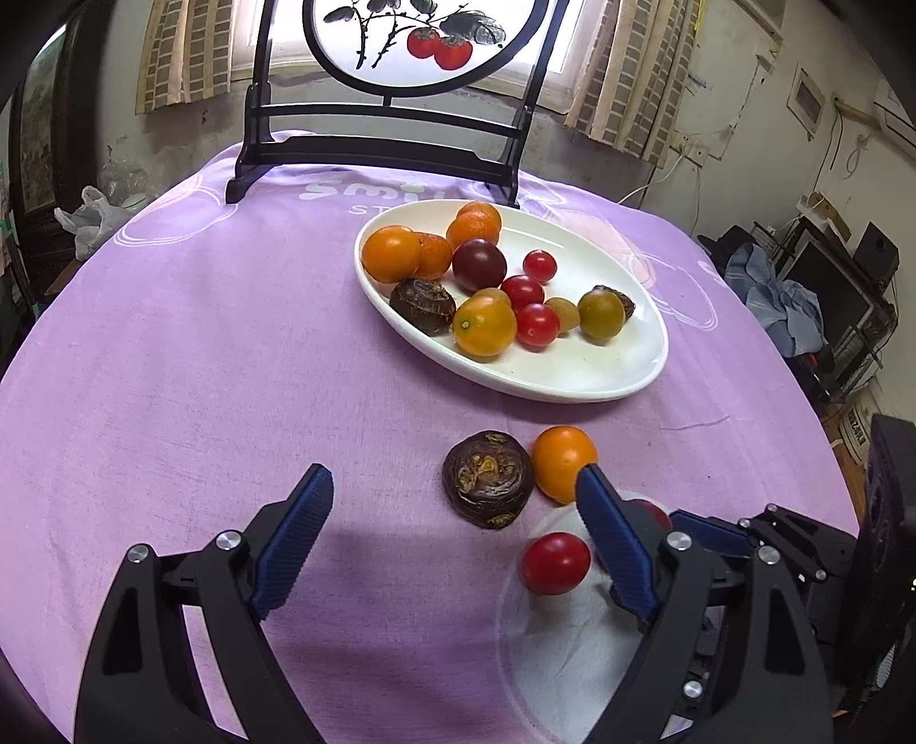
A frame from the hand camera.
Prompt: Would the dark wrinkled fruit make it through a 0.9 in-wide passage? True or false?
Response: False

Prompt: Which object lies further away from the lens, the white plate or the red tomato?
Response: The white plate

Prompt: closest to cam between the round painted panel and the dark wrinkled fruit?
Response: The dark wrinkled fruit

